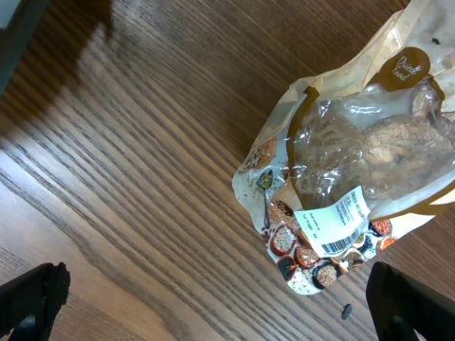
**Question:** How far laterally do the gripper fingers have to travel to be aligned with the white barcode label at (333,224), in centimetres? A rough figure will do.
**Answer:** Right 7 centimetres

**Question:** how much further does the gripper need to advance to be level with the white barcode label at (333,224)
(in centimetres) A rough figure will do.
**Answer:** 7 centimetres

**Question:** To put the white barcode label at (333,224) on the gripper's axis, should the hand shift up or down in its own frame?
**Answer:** Down

